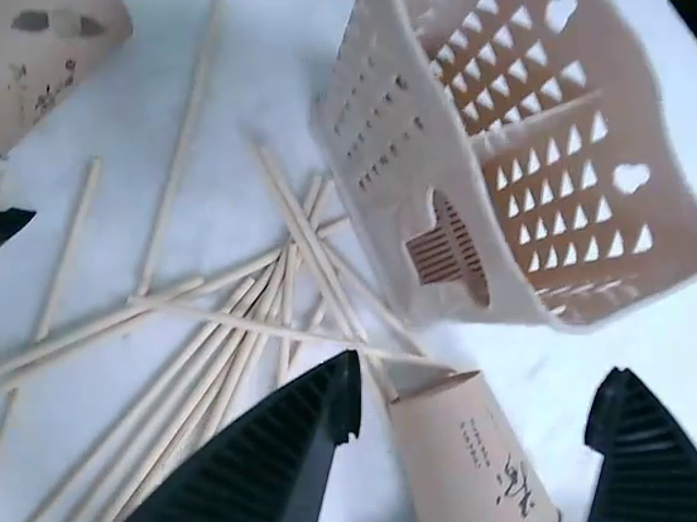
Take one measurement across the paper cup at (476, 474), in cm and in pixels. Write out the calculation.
Physical size ~ 5.8 cm
Endpoints: (414, 502), (525, 453)
Size in pixels = sqrt((525 - 414)**2 + (502 - 453)**2) = 121 px
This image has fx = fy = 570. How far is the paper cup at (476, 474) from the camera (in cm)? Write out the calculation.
Depth = focal length * physical size / size in pixels = 570 * 5.8 / 121 = 27.3 cm
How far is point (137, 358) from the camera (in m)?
0.288
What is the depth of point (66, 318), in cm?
28.0
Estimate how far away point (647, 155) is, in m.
0.209
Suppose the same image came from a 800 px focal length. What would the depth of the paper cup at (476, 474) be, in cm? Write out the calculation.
Depth = focal length * physical size / size in pixels = 800 * 5.8 / 121 = 38.3 cm
